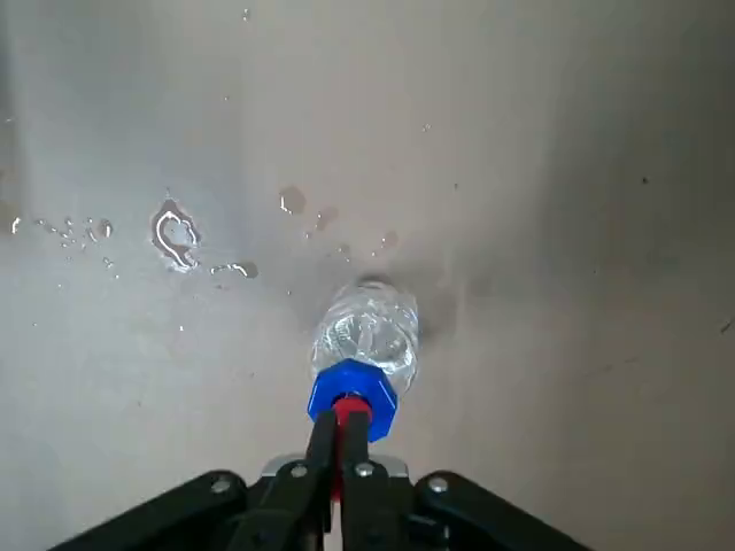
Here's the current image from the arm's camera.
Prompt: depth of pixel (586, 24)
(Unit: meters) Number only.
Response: 0.229

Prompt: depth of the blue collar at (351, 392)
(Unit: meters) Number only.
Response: 0.176

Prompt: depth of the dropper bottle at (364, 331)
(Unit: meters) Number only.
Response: 0.209

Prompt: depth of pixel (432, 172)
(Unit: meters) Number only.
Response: 0.254

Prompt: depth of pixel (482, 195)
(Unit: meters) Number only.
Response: 0.254

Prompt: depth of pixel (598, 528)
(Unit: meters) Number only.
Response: 0.295

